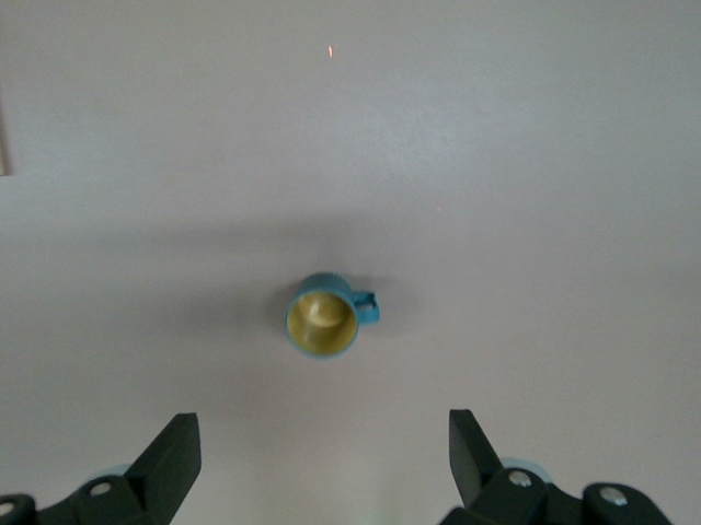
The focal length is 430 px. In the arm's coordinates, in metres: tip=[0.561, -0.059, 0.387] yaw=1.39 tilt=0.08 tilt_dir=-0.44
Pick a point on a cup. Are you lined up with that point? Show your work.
Cup: at (326, 312)
Going straight down, the gripper lands at: (347, 252)
Offset right in the image: about -0.028 m
Offset up in the image: about -0.079 m
Image right, in the arm's axes = (cos(yaw), sin(yaw)) = (cos(1.39), sin(1.39)) = (0.180, 0.984)
Image up, in the arm's axes = (-sin(yaw), cos(yaw)) = (-0.984, 0.180)
Move = offset right * image right + offset up * image up = -0.028 * (0.180, 0.984) + (-0.079) * (-0.984, 0.180) = (0.073, -0.042) m
Target = tip + move = (0.561, -0.059) + (0.073, -0.042) = (0.634, -0.101) m
Distance to move = sqrt(0.073^2 + (-0.042)^2) = 0.084 m
Lined up (within 0.02 m)? 0.084 >= 0.02, so no
